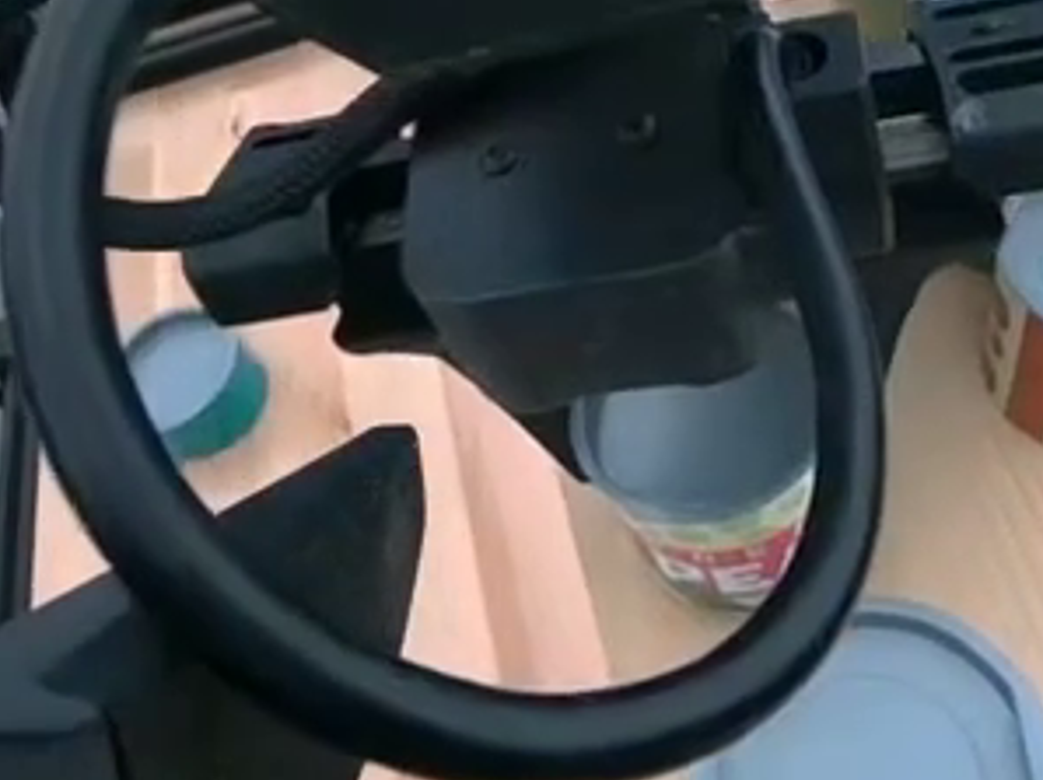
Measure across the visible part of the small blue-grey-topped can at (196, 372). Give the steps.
Physical size ≈ 6.9 cm
Edge pixels: (169, 317), (233, 445)
Size in pixels = √((233 - 169)² + (445 - 317)²) = 143 px
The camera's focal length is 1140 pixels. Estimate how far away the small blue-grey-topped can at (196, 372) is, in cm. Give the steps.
Distance from the camera = focal length × physical size / size in pixels = 1140 × 6.9 / 143 = 55.0 cm
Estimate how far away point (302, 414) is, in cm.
52.7
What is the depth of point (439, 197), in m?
0.161
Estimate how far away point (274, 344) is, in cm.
55.4
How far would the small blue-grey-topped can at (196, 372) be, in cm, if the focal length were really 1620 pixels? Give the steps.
Distance from the camera = focal length × physical size / size in pixels = 1620 × 6.9 / 143 = 78.2 cm
